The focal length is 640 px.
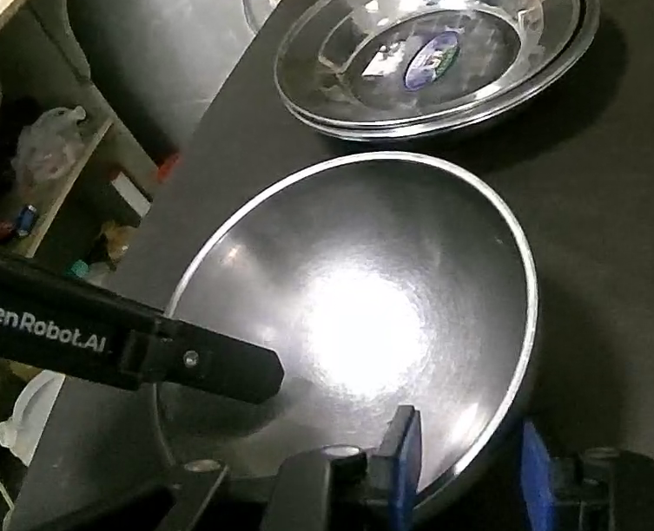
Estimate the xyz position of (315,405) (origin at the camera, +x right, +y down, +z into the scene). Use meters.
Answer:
(-0.004, 0.043, 0.197)

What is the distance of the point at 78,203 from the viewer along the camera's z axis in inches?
55.64

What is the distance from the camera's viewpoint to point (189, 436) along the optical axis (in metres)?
0.184

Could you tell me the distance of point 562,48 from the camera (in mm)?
254

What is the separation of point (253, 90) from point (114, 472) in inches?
9.26

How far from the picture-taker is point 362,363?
0.200 meters

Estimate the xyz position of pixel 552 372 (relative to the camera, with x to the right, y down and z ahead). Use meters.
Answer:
(0.075, 0.037, 0.206)

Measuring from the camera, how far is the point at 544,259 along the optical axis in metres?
0.234

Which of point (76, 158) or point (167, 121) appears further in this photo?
point (167, 121)

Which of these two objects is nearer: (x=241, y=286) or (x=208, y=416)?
(x=208, y=416)

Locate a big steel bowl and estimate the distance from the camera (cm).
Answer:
(364,291), 20.9 cm

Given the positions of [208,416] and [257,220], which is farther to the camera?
[257,220]

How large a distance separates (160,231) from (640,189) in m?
0.238

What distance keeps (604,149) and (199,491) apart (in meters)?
0.231

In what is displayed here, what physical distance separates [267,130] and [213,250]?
152 millimetres

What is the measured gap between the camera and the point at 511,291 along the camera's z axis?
166 mm

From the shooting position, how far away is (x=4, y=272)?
13.5cm

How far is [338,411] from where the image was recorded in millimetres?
194
